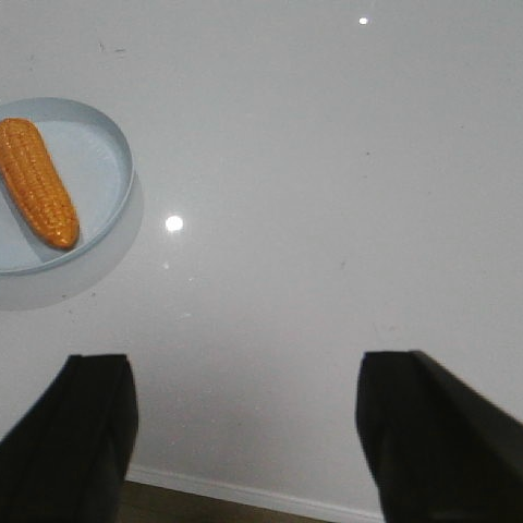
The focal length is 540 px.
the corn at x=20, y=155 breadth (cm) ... 4.0
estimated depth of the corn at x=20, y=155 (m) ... 0.440
